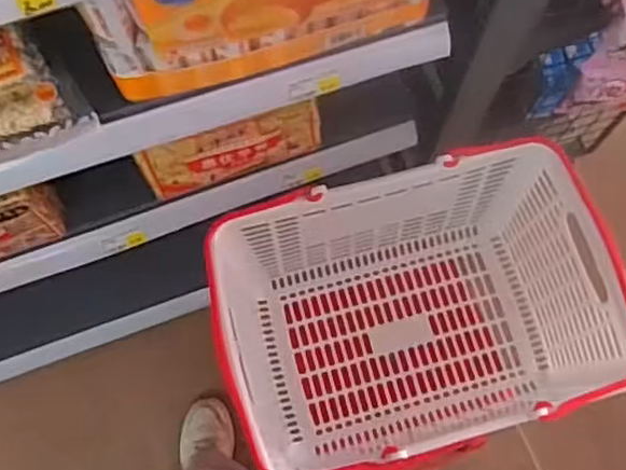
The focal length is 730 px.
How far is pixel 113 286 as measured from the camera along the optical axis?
136.0cm

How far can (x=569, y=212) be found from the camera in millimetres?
826

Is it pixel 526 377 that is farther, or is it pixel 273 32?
pixel 526 377

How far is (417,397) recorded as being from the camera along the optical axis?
0.946m

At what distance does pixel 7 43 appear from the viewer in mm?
686

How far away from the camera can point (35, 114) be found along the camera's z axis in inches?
27.41

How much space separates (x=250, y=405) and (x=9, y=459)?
765mm

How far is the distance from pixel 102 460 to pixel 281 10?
1032 millimetres

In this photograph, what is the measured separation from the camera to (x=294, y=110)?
884 millimetres

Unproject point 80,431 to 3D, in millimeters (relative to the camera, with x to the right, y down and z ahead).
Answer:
(-430, 363, 1376)

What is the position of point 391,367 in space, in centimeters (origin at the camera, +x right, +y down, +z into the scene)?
(10.4, 17.3, 96.1)

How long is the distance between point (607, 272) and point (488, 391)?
245 mm

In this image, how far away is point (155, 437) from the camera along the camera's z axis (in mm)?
1416

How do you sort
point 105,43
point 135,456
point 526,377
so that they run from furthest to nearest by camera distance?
point 135,456 → point 526,377 → point 105,43

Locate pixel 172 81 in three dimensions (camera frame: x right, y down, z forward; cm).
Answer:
(-13.8, -15.1, 71.3)

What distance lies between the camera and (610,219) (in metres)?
1.517

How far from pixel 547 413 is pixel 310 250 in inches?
14.16

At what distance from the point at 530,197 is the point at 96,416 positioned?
919 millimetres

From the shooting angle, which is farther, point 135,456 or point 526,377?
point 135,456

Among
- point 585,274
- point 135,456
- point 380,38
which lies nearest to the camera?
point 380,38

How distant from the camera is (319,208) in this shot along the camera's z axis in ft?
2.727

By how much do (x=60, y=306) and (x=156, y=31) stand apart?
815 millimetres

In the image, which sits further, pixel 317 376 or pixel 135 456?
pixel 135 456
